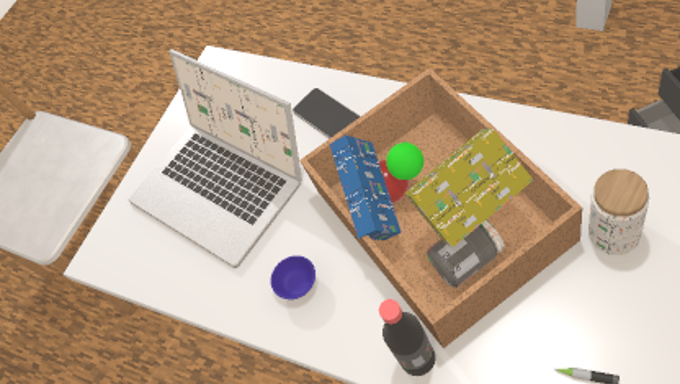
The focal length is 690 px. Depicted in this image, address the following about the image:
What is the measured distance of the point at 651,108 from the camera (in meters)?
1.965

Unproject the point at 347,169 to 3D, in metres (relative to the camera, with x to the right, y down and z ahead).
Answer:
(0.013, -0.039, 1.176)

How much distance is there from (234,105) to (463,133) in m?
0.446

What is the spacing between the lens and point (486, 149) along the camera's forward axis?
3.534 ft

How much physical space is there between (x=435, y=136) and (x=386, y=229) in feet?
0.908

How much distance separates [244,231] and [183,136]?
296 mm

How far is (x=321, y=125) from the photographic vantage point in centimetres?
143.2

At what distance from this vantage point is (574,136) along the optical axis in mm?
1271

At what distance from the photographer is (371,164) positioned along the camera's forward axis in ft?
3.997

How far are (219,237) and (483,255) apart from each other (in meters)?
0.517

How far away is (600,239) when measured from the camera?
1.111 m

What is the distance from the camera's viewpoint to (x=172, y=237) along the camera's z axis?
4.593 feet

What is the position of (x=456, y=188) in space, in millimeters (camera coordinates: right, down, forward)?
(184, -5, 1078)

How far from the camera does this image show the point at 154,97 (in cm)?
282.8

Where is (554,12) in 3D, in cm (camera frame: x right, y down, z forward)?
(79.6, -66.6, 250.8)

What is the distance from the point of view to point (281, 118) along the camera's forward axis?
4.176ft
